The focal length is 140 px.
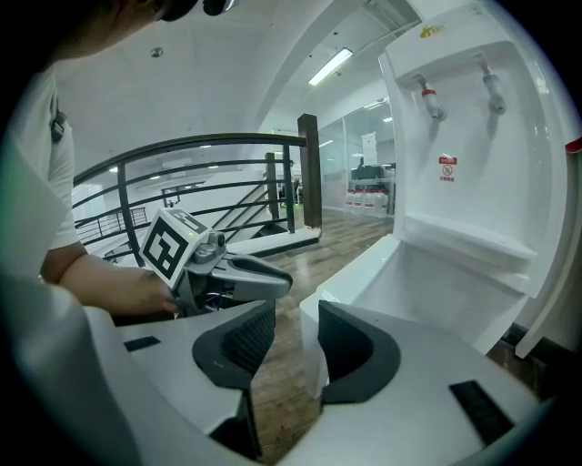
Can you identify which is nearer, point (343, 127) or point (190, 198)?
point (190, 198)

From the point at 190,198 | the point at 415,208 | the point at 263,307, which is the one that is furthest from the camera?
the point at 190,198

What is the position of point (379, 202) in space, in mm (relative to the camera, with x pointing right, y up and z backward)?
(1521, 578, -2232)

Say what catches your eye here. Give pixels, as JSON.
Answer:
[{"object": "dispenser", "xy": [473, 163]}]

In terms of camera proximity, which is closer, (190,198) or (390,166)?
(190,198)

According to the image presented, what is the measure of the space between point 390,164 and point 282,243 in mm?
2550

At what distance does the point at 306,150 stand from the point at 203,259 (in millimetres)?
1362

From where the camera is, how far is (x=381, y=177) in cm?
237.6

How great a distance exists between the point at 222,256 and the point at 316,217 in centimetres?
129.8

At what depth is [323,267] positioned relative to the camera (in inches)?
35.88

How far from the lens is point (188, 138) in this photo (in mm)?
725

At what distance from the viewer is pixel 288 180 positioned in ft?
3.913

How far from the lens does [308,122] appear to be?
1.115 m

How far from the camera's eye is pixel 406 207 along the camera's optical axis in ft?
0.749

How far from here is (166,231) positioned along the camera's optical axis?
12.0 centimetres

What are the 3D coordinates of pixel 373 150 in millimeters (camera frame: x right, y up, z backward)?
(1558, 1679, -2294)

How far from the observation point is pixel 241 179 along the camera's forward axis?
2193 mm

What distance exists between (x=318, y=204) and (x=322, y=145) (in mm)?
3084
